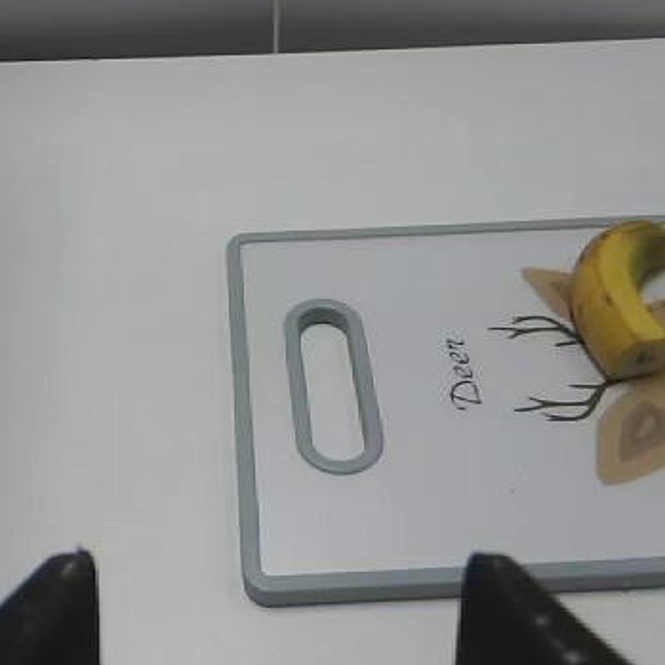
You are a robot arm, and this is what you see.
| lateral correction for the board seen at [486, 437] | right |
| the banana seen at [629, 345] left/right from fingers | right by 16.8 cm |
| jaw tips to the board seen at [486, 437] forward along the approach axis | 29.6 cm |
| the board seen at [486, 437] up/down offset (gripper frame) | down by 10.7 cm |
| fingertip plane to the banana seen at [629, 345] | 31.4 cm |
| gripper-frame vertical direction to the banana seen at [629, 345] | down |
